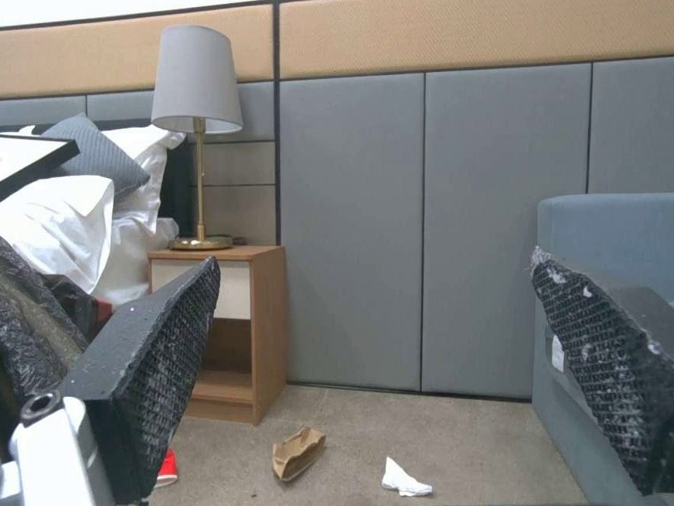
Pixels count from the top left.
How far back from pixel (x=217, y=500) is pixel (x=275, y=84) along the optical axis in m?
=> 0.40m
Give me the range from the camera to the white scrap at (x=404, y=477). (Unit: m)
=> 1.03m
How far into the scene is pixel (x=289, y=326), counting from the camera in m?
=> 1.54m
